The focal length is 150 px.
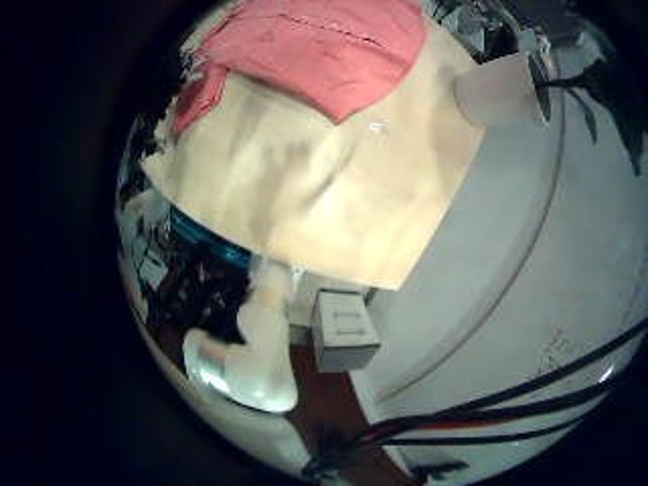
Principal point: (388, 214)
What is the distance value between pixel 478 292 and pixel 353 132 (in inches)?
32.42

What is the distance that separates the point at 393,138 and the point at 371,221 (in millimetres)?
187

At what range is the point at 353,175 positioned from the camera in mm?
293

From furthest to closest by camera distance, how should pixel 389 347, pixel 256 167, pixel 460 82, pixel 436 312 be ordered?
pixel 389 347
pixel 436 312
pixel 460 82
pixel 256 167

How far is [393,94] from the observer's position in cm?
26.7

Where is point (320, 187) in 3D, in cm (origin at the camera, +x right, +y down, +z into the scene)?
(-13.1, -5.2, 27.5)

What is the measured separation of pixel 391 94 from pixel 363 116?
8.3 centimetres

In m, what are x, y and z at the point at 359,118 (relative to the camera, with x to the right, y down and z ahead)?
(-0.057, -0.185, 0.261)

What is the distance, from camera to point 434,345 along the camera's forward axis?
663 mm

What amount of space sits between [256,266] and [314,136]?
338 millimetres

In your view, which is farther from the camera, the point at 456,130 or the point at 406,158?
the point at 456,130

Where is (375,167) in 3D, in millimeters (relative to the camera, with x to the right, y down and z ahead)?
(-27, -97, 305)

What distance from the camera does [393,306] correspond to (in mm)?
1004

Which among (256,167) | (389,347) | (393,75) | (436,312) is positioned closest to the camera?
(256,167)

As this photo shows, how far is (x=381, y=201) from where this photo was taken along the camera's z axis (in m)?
0.33

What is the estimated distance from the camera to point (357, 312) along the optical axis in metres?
1.05

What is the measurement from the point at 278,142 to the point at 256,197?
111 millimetres

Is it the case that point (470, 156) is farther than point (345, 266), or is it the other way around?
point (470, 156)

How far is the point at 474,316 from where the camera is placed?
0.58 metres

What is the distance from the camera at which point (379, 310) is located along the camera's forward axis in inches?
43.23

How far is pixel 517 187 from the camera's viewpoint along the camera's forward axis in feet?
2.05

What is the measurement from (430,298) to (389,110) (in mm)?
932

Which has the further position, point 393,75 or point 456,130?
point 456,130
